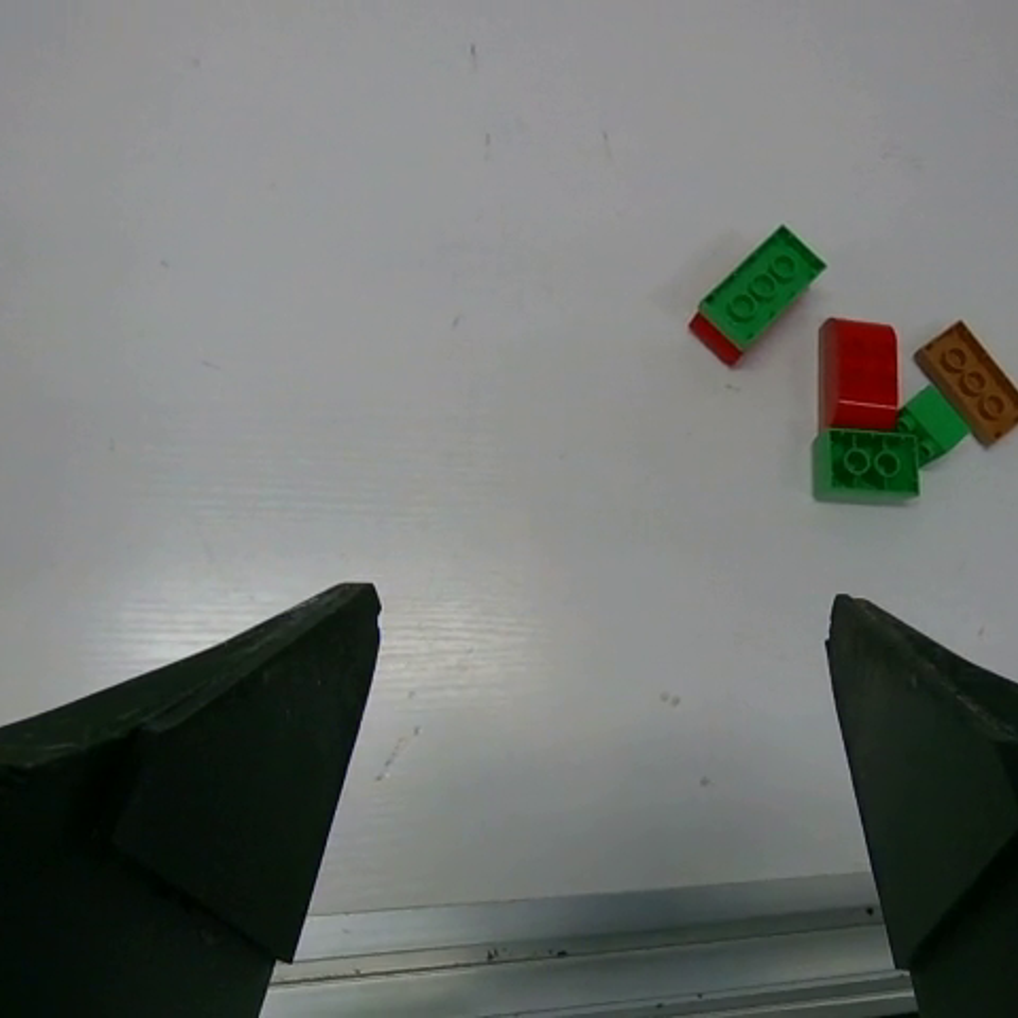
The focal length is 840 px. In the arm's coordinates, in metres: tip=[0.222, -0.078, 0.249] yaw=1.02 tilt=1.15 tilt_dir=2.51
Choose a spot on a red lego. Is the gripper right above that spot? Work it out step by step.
Red lego: at (859, 380)
Going straight down, the gripper lands at: (529, 684)
Offset right in the image ≈ 0.156 m
Offset up in the image ≈ 0.147 m
Image right, in the arm's axes = (cos(yaw), sin(yaw)) = (cos(1.02), sin(1.02)) = (0.523, 0.852)
Image up, in the arm's axes = (-sin(yaw), cos(yaw)) = (-0.852, 0.523)
Move = offset right × image right + offset up × image up = 0.156 × (0.523, 0.852) + 0.147 × (-0.852, 0.523) = (-0.044, 0.210) m
Goal = tip + move = (0.222, -0.078) + (-0.044, 0.210) = (0.178, 0.132) m
Length of the move = √((-0.044)² + 0.210²) = 0.215 m
Lined up (within 0.02 m)? 0.215 ≥ 0.02, so no
